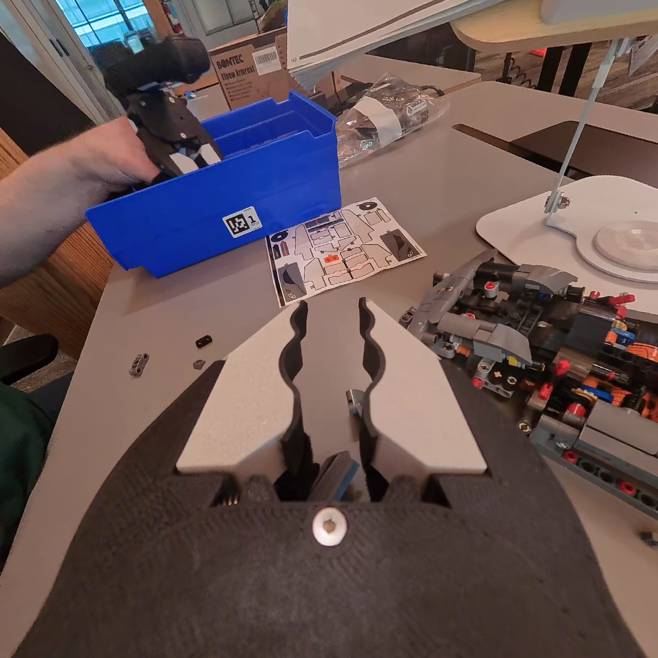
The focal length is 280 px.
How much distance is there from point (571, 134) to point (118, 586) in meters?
0.577

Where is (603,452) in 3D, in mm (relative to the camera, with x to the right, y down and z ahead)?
(126, 57, 128)

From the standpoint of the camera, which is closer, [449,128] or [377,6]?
[377,6]

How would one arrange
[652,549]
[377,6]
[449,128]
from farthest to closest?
[449,128] → [377,6] → [652,549]

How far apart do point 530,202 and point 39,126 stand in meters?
1.266

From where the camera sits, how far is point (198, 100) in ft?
3.903

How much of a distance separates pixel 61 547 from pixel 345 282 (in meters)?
0.292

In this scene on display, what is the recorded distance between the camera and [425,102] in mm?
459

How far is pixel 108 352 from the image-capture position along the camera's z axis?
0.308 m

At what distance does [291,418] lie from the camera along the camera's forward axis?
7.3 centimetres

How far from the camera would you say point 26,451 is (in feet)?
0.764

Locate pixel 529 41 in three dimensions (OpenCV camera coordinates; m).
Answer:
(0.112, -0.159, 0.157)

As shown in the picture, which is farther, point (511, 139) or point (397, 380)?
point (511, 139)

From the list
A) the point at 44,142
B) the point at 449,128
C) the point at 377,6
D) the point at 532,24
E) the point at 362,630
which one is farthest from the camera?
the point at 44,142

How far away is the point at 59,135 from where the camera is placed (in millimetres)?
895

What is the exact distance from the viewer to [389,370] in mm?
89

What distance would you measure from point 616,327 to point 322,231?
29.5cm

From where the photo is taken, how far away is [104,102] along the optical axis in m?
4.331

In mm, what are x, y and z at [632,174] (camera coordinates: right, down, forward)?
(325, -165, 300)

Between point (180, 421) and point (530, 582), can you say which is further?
point (180, 421)

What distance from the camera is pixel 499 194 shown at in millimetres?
331

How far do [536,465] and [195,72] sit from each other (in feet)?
1.317

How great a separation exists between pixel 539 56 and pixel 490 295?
4.143m
